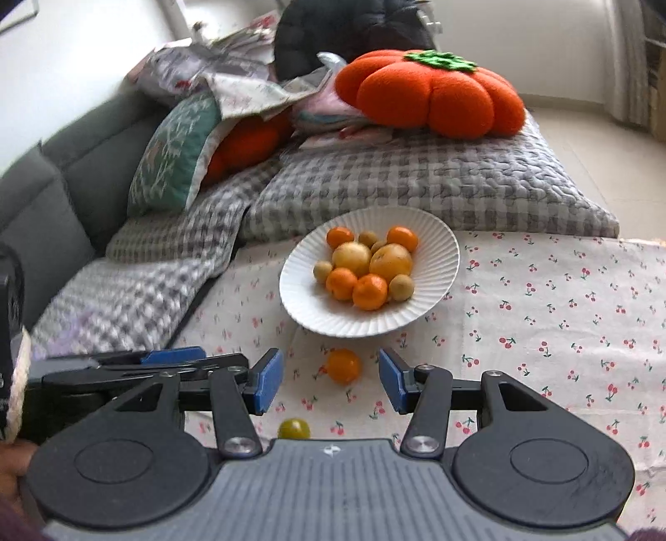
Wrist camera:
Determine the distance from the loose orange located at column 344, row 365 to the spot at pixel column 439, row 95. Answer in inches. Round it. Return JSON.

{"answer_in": 16}

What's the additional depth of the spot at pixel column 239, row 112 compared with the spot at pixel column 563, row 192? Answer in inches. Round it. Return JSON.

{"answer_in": 9}

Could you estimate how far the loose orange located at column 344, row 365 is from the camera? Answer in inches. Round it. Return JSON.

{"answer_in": 11}

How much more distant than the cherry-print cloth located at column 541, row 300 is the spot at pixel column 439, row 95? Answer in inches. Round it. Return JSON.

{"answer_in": 4}

